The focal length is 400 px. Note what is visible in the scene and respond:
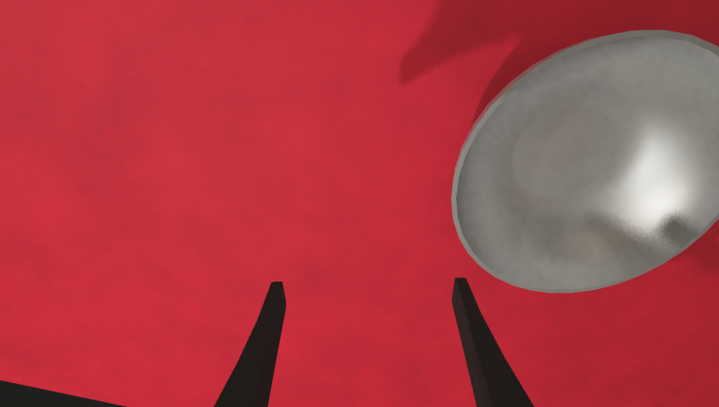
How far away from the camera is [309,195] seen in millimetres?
296

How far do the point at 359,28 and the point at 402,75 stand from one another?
0.038m

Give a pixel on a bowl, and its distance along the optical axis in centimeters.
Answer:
(593,163), 27.8 centimeters

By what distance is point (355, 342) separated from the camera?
0.378m

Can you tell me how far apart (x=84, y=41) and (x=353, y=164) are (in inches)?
7.07

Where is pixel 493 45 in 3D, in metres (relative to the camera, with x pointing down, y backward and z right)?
(-0.095, -0.242, 0.081)

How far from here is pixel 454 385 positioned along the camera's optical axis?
1.350 ft

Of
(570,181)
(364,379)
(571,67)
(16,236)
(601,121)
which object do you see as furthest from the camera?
(364,379)

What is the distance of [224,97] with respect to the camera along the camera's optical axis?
259 millimetres

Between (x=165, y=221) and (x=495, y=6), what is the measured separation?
27.1 cm

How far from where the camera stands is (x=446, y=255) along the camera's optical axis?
325mm

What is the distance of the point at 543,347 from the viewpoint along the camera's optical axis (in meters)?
0.381

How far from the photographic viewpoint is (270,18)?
0.235 meters

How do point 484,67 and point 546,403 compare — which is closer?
point 484,67

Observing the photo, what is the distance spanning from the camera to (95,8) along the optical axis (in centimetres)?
23.2

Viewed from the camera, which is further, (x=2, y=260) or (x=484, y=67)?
(x=2, y=260)

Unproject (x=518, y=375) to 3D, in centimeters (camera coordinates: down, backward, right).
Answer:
(17.1, -40.3, 15.9)

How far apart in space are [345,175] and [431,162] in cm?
6.1
